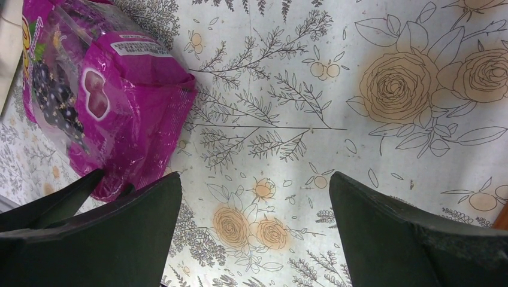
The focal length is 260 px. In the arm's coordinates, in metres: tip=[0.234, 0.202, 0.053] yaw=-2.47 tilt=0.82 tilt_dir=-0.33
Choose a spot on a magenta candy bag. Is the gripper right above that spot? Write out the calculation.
Magenta candy bag: pixel (110, 92)
Spot straight below the gripper: (289, 159)
Offset right in the picture ≈ -0.108 m
Offset up in the picture ≈ 0.050 m
Picture right, in the arm's axes = (cos(yaw), sin(yaw)) = (cos(-2.47), sin(-2.47)) = (-0.783, -0.622)
Picture up, in the arm's axes = (-sin(yaw), cos(yaw)) = (0.622, -0.783)
Move = offset right × picture right + offset up × picture up = -0.108 × (-0.783, -0.622) + 0.050 × (0.622, -0.783) = (0.116, 0.028) m
New position = tip + move = (0.234, 0.202) + (0.116, 0.028) = (0.350, 0.230) m
Length of the move = √(0.116² + 0.028²) = 0.119 m
Lined up (within 0.02 m)? 0.119 ≥ 0.02, so no
